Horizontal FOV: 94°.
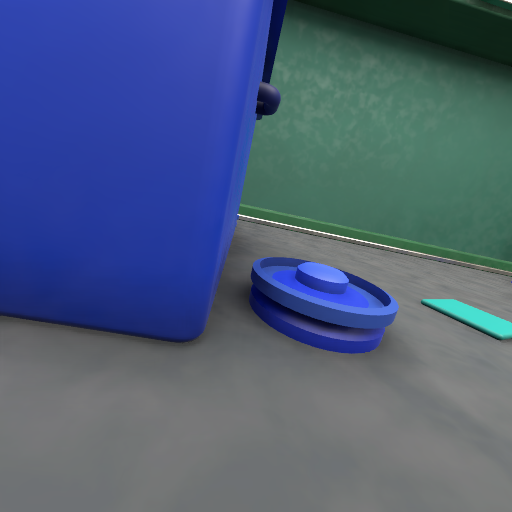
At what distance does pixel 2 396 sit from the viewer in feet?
0.286

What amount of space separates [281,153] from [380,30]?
77.6cm

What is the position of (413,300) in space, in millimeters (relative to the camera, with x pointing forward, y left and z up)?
(327, -219, -62)

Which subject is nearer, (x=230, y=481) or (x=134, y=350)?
(x=230, y=481)

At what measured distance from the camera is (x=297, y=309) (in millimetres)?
159

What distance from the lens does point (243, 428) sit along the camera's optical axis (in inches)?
3.74

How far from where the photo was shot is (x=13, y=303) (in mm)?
123

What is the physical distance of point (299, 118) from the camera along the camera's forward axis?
130.2cm

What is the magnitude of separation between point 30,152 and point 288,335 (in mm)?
173

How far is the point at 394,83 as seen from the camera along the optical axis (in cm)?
128.0

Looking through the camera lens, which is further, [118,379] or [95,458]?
[118,379]

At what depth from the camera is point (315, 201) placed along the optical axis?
1.418 meters

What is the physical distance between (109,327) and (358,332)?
0.158 metres

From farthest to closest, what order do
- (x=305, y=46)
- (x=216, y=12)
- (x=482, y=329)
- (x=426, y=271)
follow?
1. (x=305, y=46)
2. (x=426, y=271)
3. (x=482, y=329)
4. (x=216, y=12)

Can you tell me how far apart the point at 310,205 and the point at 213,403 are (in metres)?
1.414

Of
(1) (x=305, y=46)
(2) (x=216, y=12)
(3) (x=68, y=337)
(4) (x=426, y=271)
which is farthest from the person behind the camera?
(1) (x=305, y=46)

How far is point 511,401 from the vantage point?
5.92 inches

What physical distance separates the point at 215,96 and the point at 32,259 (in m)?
0.119

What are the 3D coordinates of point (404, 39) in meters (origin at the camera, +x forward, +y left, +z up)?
(1.232, -0.777, 1.133)

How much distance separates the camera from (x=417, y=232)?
149.5 cm

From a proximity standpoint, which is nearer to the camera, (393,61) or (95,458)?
(95,458)

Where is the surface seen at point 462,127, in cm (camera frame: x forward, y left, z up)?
(135.1, -118.6, 73.8)

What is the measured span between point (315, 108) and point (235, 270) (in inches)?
53.13
